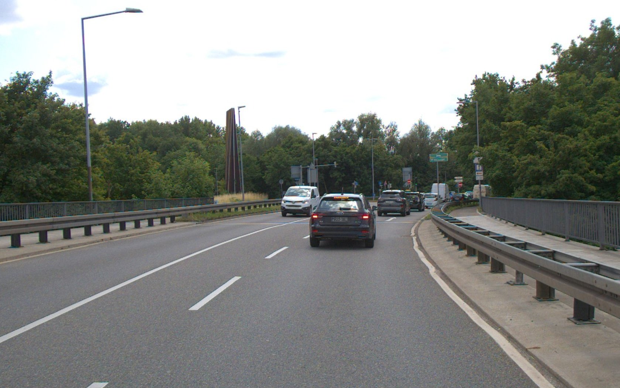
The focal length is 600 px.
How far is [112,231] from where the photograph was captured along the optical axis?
2182 cm

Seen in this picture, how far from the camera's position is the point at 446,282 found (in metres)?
10.1

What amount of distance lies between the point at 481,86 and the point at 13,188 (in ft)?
128

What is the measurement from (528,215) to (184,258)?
11.5 metres

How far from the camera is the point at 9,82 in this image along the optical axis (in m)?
27.4

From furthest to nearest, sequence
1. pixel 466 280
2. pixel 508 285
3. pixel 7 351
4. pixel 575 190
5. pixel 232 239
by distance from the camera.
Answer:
pixel 575 190 → pixel 232 239 → pixel 466 280 → pixel 508 285 → pixel 7 351

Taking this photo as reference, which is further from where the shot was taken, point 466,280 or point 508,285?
point 466,280

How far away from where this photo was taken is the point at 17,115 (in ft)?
85.3

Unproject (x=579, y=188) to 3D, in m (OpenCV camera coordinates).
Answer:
(16.68, -0.32, 36.51)

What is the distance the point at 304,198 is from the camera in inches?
1443

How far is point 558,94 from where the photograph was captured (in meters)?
43.5

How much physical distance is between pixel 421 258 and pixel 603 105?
3494 cm

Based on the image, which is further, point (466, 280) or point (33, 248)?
point (33, 248)

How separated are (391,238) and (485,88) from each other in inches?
1433

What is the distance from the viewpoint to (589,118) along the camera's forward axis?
42.1m

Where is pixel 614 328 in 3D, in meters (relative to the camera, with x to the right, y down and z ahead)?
(3.09, 1.30, 5.97)

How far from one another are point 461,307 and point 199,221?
21592 mm

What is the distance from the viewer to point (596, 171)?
3734cm

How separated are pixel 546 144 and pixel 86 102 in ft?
99.4

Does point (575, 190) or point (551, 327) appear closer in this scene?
point (551, 327)

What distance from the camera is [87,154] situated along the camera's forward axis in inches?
1076

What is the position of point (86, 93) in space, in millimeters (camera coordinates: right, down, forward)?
(-9504, -4070, 25602)

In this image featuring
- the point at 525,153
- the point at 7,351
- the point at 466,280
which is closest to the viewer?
the point at 7,351
